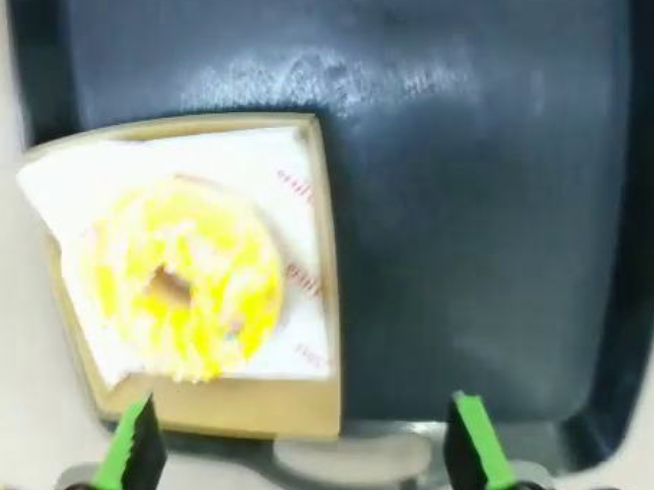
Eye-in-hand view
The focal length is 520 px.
**Question:** Does the yellow donut @ (181, 267) span more than 2 inches in width?
**Answer:** yep

**Question:** Which way, left or right, should the yellow donut @ (181, 267) be dragged across the image to reach the black tray @ (487, 59)?
**Answer:** right

**Question:** Answer up or down. In the frame, which way is the black tray @ (487, 59) from the yellow donut @ (181, 267)?
**Answer:** up

